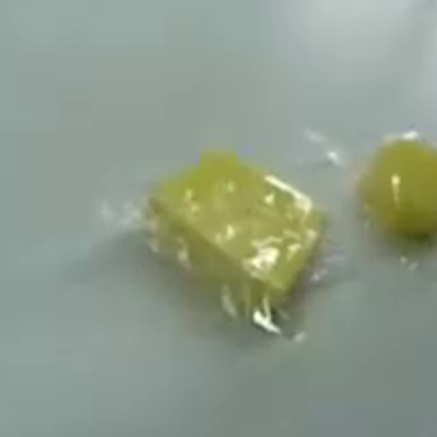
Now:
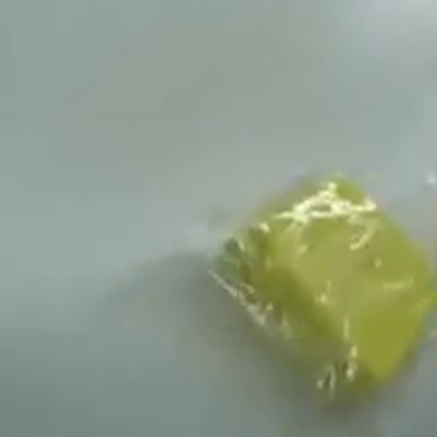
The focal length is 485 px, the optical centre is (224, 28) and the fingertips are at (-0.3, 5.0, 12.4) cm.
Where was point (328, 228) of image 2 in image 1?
[216, 187]
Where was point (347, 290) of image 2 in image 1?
[238, 228]
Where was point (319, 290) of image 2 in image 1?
[214, 232]
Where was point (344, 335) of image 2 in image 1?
[242, 262]
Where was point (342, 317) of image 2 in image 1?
[237, 249]
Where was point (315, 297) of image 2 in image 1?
[211, 238]
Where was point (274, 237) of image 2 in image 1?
[170, 203]
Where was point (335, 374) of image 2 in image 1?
[230, 291]
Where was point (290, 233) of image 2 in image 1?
[184, 197]
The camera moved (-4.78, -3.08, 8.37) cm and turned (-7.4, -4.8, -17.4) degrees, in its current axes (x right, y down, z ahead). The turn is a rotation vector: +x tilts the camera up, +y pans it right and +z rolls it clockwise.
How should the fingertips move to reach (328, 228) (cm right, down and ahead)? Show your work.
Match in image 1: (216, 187)
Lens distortion: too large to triangulate
Estimated depth ≈ 18.8 cm
Right of the camera ≈ 4.4 cm
Down from the camera ≈ 8.4 cm
Offset = (right, down, depth) − fingertips = (4.4, 8.4, 18.8) − (-0.3, 5.0, 12.4) = (4.7, 3.4, 6.4) cm
Between the fingers? no
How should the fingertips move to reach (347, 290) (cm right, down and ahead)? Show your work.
Match in image 1: (238, 228)
Lens distortion: too large to triangulate
Estimated depth ≈ 17.0 cm
Right of the camera ≈ 4.9 cm
Down from the camera ≈ 10.5 cm
Offset = (right, down, depth) − fingertips = (4.9, 10.5, 17.0) − (-0.3, 5.0, 12.4) = (5.2, 5.5, 4.6) cm
Between the fingers? no
